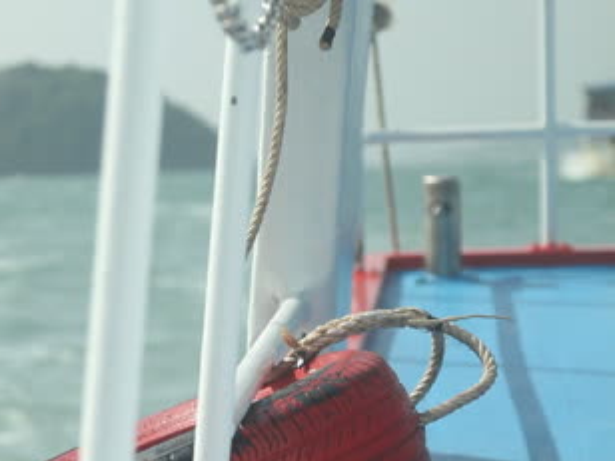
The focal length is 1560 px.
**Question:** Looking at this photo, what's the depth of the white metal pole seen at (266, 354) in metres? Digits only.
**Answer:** 1.87

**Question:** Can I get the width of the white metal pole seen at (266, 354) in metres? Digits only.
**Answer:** 0.04

